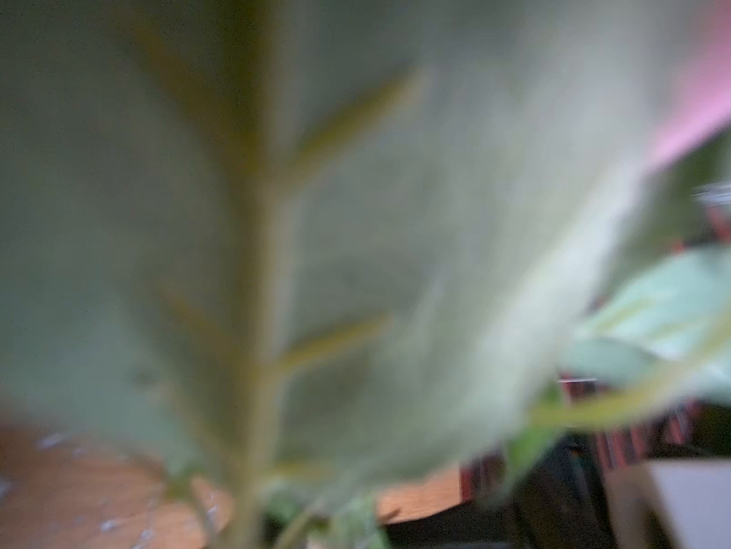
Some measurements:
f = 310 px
Question: depth of the surface at (492, 445)
(in cm)
Answer: 7.1 centimetres

Question: What's the depth of the surface at (237, 505) in this frame? (in cm)
Answer: 7.1 centimetres

Question: distance from camera to the surface at (129, 474)? (in cm)
Answer: 11.8 centimetres

